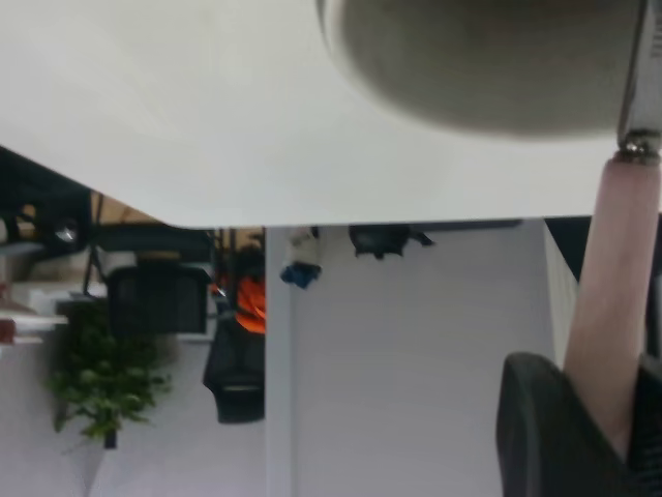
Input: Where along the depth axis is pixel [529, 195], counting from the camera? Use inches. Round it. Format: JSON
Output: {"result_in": 23}
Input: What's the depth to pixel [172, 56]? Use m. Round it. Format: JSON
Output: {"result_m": 0.30}
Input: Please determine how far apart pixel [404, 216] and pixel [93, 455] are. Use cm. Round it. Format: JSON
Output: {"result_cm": 604}
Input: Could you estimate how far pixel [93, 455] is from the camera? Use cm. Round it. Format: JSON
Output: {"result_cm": 591}
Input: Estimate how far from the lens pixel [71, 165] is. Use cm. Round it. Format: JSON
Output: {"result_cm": 46}
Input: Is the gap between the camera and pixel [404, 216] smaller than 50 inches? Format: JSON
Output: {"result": true}
